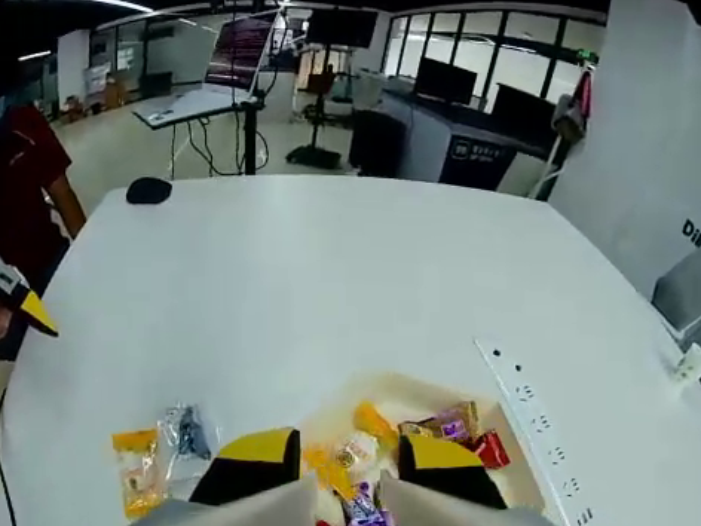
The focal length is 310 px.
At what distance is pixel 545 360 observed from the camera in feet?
1.10

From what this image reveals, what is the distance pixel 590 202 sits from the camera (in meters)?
1.82

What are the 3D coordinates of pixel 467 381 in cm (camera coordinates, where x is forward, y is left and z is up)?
(29.7, -12.4, -12.2)

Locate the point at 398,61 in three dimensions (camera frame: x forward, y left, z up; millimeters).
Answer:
(4787, -876, 3661)

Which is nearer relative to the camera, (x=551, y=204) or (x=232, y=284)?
(x=232, y=284)

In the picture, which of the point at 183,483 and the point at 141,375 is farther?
the point at 141,375

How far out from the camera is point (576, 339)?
37.5cm

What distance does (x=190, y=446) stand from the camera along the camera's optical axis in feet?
0.62

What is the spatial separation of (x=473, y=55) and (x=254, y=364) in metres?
4.85

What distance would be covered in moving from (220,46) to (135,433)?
962 millimetres

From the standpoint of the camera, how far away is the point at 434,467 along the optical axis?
7.8cm

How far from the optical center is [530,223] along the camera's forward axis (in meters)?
0.67

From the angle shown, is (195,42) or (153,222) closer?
(153,222)

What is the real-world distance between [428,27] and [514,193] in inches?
155.41

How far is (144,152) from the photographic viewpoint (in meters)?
2.59

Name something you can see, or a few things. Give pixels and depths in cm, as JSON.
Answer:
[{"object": "orange-wrapped snack packet", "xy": [135, 467], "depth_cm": 15.6}, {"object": "snack-filled container", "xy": [527, 482], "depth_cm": 18.3}]

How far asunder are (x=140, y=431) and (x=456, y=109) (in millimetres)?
2813

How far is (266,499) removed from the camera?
0.06 metres
